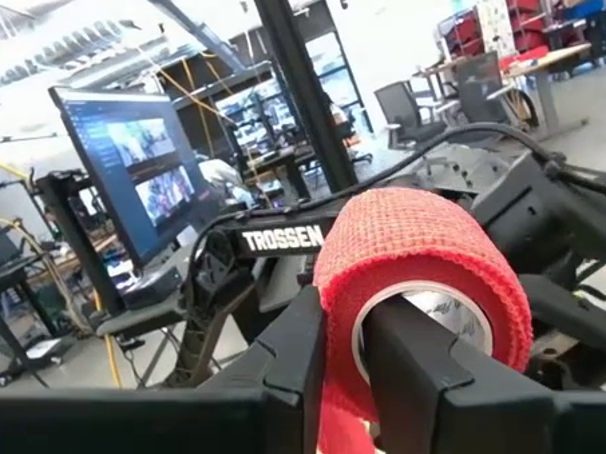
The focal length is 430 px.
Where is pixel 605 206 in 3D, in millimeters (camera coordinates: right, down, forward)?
(195, -13, 275)

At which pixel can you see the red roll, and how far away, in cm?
(424, 275), 10.7 cm

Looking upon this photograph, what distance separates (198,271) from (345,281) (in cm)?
38.1

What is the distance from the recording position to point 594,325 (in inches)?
7.77

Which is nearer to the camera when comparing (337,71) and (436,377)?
(436,377)

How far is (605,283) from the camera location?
2.07 m

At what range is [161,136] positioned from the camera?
52.62 inches

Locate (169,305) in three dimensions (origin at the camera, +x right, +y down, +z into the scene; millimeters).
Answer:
(-332, 195, 1078)

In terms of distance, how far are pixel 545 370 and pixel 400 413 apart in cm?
17.3

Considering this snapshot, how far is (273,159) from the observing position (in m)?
3.61

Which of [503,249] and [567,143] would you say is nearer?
[503,249]

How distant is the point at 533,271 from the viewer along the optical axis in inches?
10.63

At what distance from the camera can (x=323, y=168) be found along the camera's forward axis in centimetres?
57.7

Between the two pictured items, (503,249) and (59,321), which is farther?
(59,321)

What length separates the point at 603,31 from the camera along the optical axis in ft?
15.31

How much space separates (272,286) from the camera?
3.650 ft

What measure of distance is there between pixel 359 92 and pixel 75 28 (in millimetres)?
2936

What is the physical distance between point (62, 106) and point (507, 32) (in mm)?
4854
